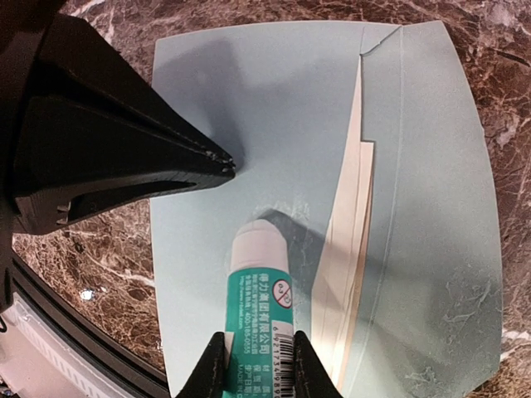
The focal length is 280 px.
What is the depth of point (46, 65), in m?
0.046
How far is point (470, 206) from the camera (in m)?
0.089
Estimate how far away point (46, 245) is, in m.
0.179
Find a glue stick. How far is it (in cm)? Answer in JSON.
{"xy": [259, 329], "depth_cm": 7.8}
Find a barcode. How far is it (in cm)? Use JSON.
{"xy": [283, 329], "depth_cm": 8.0}
